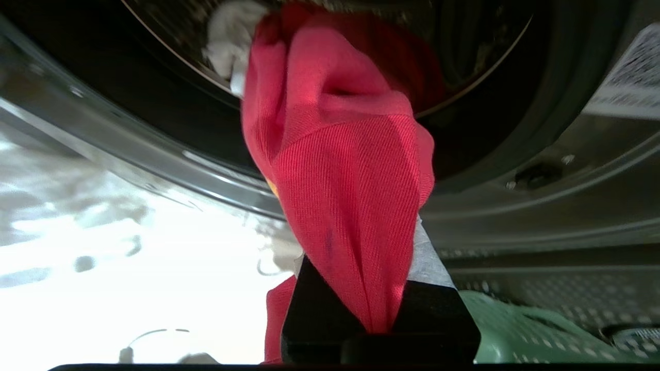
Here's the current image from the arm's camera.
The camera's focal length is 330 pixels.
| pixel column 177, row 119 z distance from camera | 38.2 cm |
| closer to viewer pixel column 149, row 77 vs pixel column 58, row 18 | Pixel column 58, row 18 |
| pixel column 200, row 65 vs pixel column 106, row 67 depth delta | 8.8 cm |
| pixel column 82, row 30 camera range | 28.9 cm |
